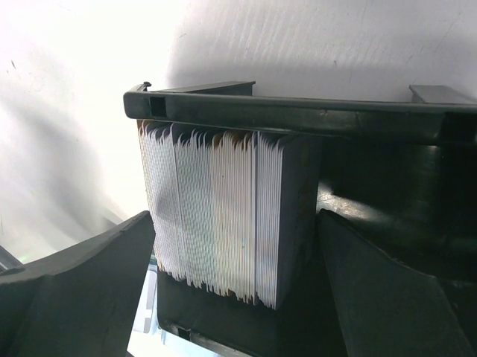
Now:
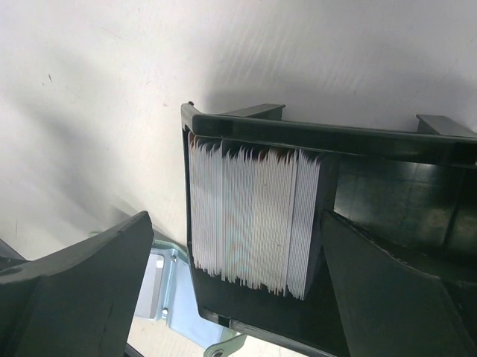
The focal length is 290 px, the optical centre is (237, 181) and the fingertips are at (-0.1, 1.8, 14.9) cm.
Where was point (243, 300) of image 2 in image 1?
[208, 309]
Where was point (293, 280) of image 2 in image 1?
[262, 286]
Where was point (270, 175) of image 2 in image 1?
[227, 164]
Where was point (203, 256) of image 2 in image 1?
[165, 258]
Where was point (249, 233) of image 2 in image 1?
[210, 232]
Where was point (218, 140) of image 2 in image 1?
[168, 124]
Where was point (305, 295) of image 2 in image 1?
[278, 304]
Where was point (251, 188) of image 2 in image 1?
[207, 180]
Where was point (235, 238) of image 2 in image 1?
[197, 238]
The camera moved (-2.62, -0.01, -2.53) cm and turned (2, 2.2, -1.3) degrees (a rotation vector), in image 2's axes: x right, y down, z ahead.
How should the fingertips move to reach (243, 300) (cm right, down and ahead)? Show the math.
In image 1: (208, 309)
Lens distortion: small
With the camera's turn undone = (208, 309) rotated by (-2, -2.2, 1.3) degrees = (193, 321)
Shift in x = 193 - 243 = -50 px
Pixels from centre = 193 - 237 = -44 px
Depth = (focal length · move right - pixels from centre · move ahead) / shift = (290 · (-2.62) - (-44) · (-2.53)) / (-50) = (-759.8 - 111.32) / (-50) = -871.12 / (-50) = 17.4 cm
Right of the camera = (x - centre x) · depth / focal length = (243 - 237) · 17.4 / 290 = 0.4 cm
Down from the camera = (y - centre y) · depth / focal length = (300 - 181) · 17.4 / 290 = 7.1 cm
Offset = (right, down, depth) - fingertips = (0.4, 7.1, 17.4) - (-0.1, 1.8, 14.9) = (0.5, 5.3, 2.5) cm
Would closing now pinch that exact spot? no
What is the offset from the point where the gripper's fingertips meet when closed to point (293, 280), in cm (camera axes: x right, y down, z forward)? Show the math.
In image 1: (262, 286)
Lens distortion: small
With the camera's turn undone = (262, 286) rotated by (-2, -2.2, 1.3) degrees = (249, 298)
Shift in x = 249 - 293 = -44 px
Pixels from centre = 249 - 237 = 12 px
Depth = (focal length · move right - pixels from centre · move ahead) / shift = (290 · (-2.62) - 12 · (-2.53)) / (-44) = (-759.8 - (-30.36)) / (-44) = -729.44 / (-44) = 16.6 cm
Right of the camera = (x - centre x) · depth / focal length = (293 - 237) · 16.6 / 290 = 3.2 cm
Down from the camera = (y - centre y) · depth / focal length = (280 - 181) · 16.6 / 290 = 5.7 cm
Offset = (right, down, depth) - fingertips = (3.2, 5.7, 16.6) - (-0.1, 1.8, 14.9) = (3.3, 3.9, 1.7) cm
Would closing now pinch that exact spot? no
